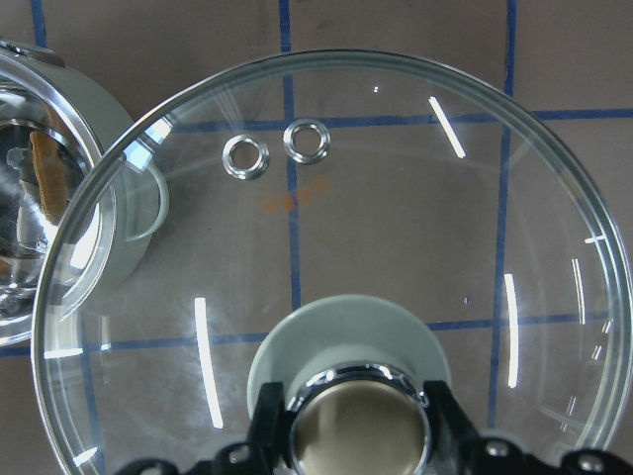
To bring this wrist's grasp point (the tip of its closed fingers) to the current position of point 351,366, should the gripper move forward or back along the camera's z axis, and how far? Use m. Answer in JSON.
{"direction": "back", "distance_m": 0.025}

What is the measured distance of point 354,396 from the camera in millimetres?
128

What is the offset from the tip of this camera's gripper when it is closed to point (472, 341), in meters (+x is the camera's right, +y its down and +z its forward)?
(0.163, 0.065, 0.370)

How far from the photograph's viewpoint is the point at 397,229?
504 mm

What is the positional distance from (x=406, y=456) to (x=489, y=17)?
18.52 inches

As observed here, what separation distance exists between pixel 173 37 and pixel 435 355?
423mm

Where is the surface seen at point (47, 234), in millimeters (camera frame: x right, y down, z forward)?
(-265, 0, 440)

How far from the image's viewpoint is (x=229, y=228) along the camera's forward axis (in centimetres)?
46.6

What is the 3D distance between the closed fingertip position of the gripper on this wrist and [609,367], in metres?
0.118

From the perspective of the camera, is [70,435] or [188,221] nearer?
[70,435]

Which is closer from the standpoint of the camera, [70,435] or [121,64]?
[70,435]

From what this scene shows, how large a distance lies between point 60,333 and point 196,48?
1.163 feet

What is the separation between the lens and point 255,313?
44.1 cm

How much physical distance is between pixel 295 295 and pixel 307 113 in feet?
0.686

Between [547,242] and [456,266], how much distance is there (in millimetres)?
95

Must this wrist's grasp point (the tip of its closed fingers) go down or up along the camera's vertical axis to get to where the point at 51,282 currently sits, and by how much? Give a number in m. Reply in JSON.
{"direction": "up", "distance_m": 0.041}

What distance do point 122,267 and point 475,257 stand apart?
374 millimetres

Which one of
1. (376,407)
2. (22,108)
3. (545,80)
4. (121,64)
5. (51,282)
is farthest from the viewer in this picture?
(545,80)

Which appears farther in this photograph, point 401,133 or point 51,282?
point 401,133

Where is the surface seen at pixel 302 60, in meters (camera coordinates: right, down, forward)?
(-0.008, -0.066, 0.173)

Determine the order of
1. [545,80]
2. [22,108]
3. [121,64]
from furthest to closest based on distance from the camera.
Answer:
[545,80] > [121,64] > [22,108]

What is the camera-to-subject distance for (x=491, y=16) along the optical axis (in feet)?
1.544

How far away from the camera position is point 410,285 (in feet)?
1.675

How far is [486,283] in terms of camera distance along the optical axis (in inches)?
20.45

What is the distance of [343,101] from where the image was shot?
0.490 m

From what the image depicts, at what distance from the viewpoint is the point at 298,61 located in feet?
0.569

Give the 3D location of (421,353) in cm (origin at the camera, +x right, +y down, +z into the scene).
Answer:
(3.3, 4.0, 15.2)
